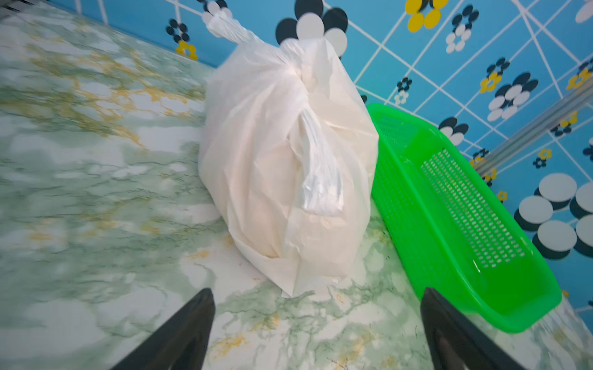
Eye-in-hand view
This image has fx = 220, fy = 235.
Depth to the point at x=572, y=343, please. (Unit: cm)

40.1cm

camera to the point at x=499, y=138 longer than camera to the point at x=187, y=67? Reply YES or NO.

YES

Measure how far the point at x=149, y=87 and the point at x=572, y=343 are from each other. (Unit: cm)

87.2cm

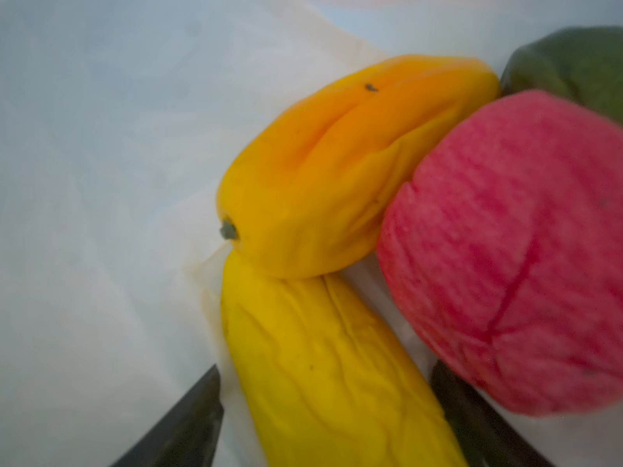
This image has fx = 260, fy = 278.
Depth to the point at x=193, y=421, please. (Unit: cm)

7.4cm

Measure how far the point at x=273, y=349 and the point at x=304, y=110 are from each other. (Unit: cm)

6.5cm

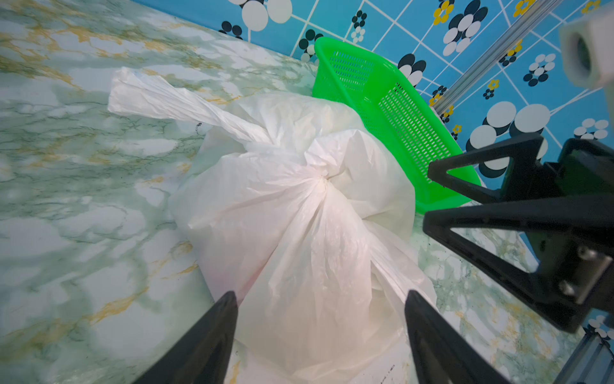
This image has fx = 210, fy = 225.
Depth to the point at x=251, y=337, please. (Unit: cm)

16.1cm

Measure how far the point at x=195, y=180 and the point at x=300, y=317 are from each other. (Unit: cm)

12.4cm

